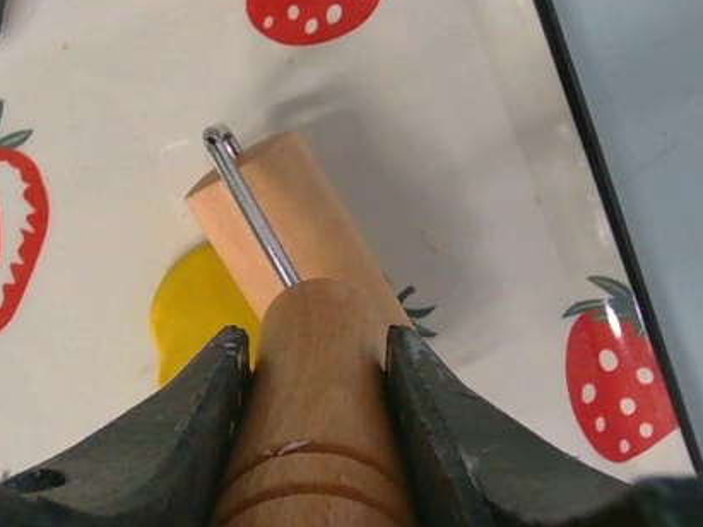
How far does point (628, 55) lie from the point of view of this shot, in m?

0.291 meters.

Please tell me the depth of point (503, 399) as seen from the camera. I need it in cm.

28.8 centimeters.

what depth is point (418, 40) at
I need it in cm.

25.8 centimeters.

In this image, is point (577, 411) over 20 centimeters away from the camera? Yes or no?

Yes.

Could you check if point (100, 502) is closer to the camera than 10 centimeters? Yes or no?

Yes.

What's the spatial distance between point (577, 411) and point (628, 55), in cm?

14.2 centimeters.

